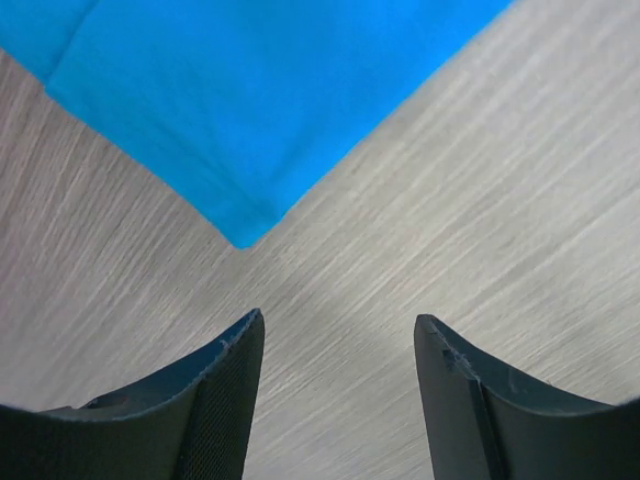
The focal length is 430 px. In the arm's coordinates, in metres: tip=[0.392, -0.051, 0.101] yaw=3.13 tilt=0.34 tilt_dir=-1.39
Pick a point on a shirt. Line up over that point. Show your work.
Shirt: at (253, 88)
Going straight down, the gripper lands at: (355, 211)
Error right in the picture ≈ -0.047 m
Error up in the picture ≈ 0.060 m
Picture right, in the arm's axes = (cos(yaw), sin(yaw)) = (cos(3.13), sin(3.13)) = (-1.000, 0.012)
Picture up, in the arm's axes = (-sin(yaw), cos(yaw)) = (-0.012, -1.000)
Move = error right × picture right + error up × picture up = -0.047 × (-1.000, 0.012) + 0.060 × (-0.012, -1.000) = (0.046, -0.061) m
Goal = tip + move = (0.392, -0.051) + (0.046, -0.061) = (0.438, -0.112) m
Distance to move = √(0.046² + (-0.061)²) = 0.076 m
Lined up before the move (within 0.02 m)? 0.076 ≥ 0.02, so no
